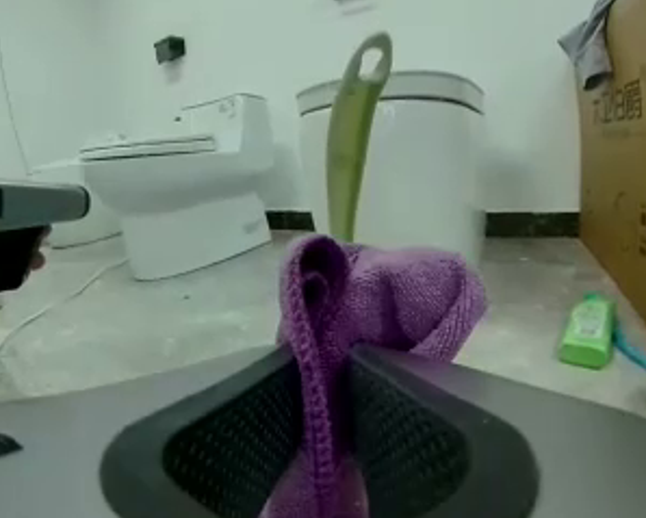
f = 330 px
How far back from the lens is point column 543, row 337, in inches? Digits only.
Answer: 21.5
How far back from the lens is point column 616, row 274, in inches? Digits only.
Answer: 25.4
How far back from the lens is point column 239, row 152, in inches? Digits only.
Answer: 44.4
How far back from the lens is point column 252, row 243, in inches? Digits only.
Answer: 51.5
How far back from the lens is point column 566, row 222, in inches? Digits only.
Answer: 39.2
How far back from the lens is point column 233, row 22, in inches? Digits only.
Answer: 52.8
